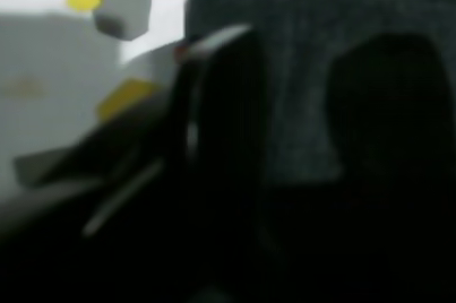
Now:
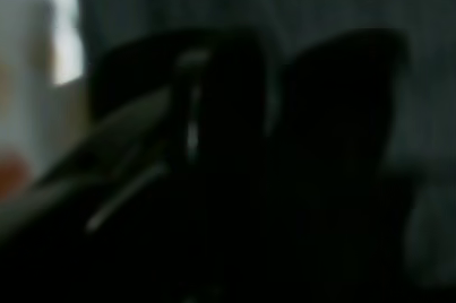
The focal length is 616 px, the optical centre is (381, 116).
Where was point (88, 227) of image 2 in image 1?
on the gripper
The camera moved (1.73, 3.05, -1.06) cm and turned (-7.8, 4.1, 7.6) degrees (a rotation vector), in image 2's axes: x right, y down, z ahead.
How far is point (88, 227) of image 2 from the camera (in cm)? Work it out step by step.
In image 1: it moves with the camera, so can't triangulate
Estimated depth ~ 7.0 cm
